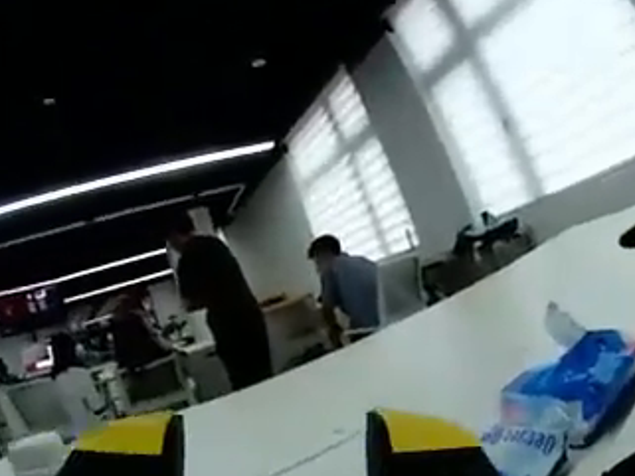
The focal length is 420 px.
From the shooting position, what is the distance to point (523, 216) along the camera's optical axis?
2.651m

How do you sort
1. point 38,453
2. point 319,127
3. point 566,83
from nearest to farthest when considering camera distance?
point 38,453, point 566,83, point 319,127

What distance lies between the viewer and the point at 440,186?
10.865ft

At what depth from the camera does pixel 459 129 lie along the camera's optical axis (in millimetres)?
2972

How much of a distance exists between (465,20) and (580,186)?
1409mm

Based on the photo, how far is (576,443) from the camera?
0.272 m

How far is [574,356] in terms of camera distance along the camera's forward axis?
330mm

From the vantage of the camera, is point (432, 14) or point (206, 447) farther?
point (432, 14)

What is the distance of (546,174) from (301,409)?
239.8cm

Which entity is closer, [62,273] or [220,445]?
[220,445]

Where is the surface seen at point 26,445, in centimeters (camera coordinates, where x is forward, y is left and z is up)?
(14.8, 13.7, -10.3)

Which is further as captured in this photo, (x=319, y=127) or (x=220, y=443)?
(x=319, y=127)

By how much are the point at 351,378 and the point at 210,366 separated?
7.899 ft

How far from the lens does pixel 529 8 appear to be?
83.09 inches

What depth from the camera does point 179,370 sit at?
2.699m

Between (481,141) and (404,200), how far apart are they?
41.42 inches

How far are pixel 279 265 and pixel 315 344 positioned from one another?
2.632m

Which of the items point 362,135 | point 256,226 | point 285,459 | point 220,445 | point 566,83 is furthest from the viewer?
point 256,226

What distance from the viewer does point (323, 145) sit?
467.0 centimetres

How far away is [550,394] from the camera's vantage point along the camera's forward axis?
0.311 m

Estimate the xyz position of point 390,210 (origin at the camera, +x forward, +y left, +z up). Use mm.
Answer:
(3933, -694, 258)

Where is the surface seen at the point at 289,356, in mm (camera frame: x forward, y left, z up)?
(3178, 208, -927)

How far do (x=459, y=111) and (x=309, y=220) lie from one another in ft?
9.526
